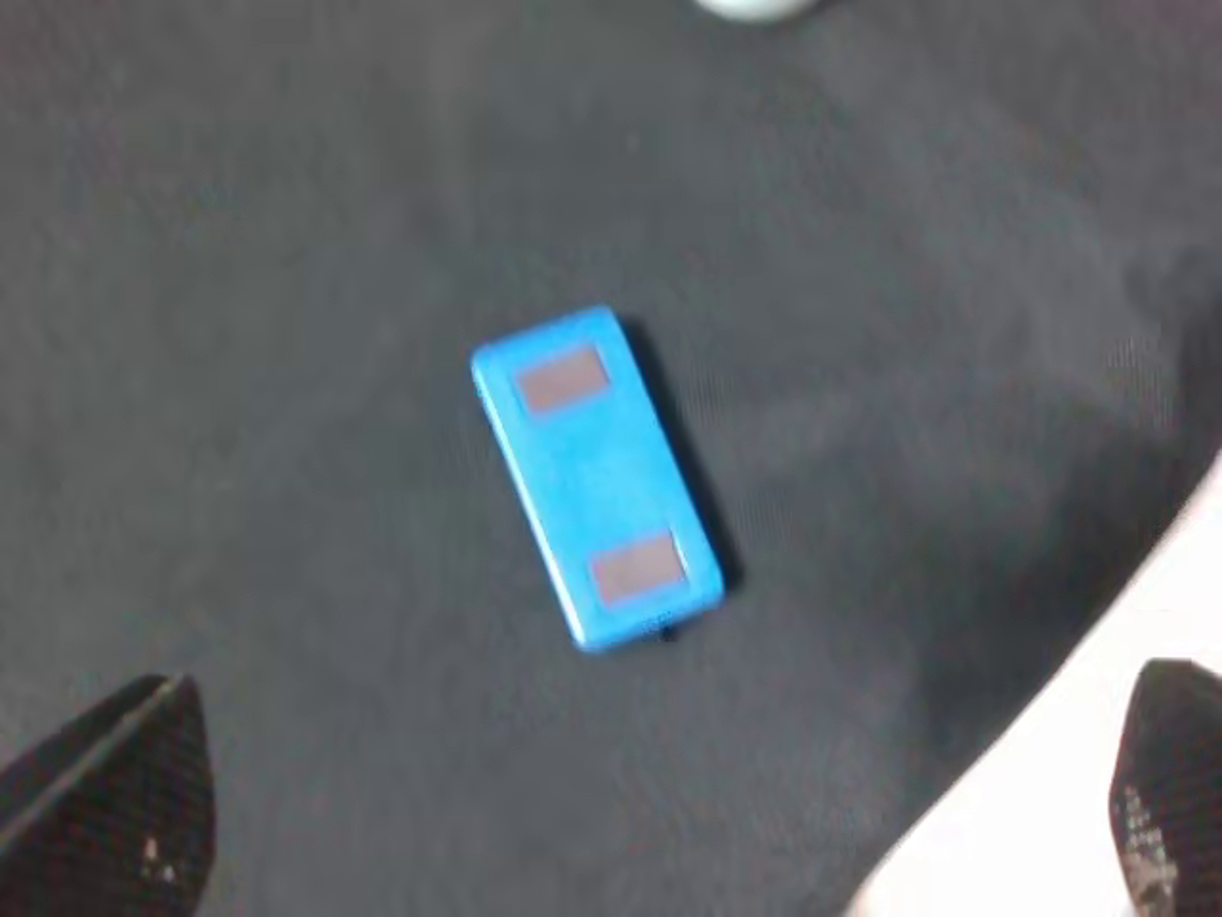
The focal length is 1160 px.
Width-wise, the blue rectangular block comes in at 5 cm.
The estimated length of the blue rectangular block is 11 cm.
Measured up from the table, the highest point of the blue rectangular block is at 2 cm.
